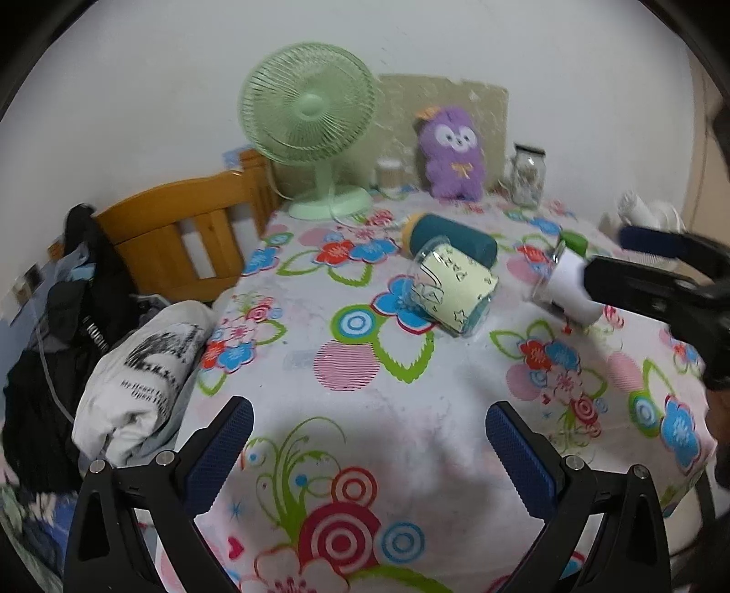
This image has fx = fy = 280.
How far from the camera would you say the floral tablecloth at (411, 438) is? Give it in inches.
Somewhere near 7.3 inches.

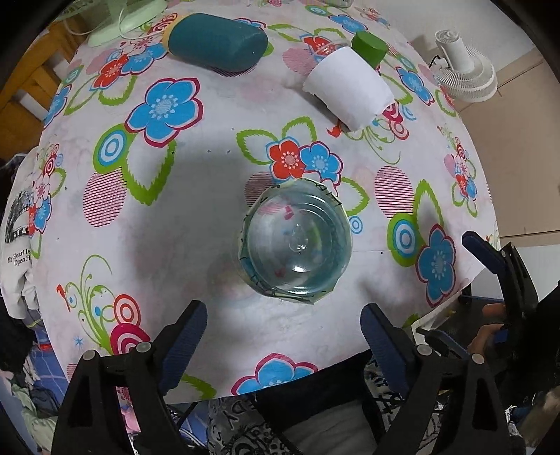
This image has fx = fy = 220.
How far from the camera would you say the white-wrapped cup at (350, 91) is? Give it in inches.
Somewhere near 5.6 inches.

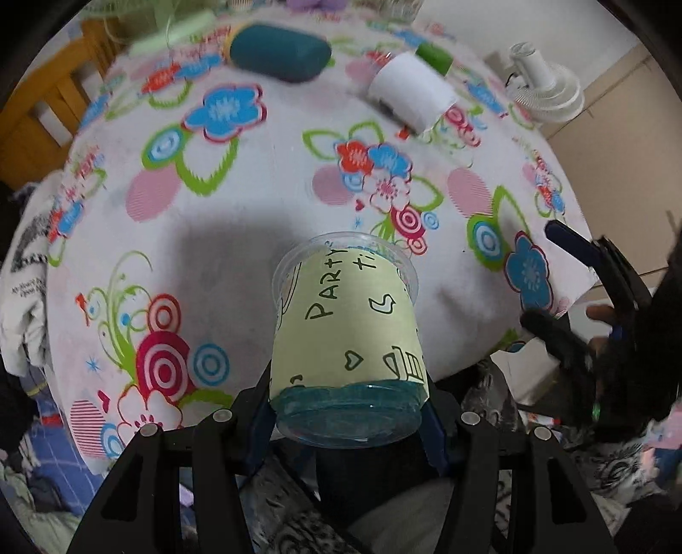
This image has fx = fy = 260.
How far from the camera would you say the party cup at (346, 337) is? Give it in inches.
Somewhere near 3.1 inches.

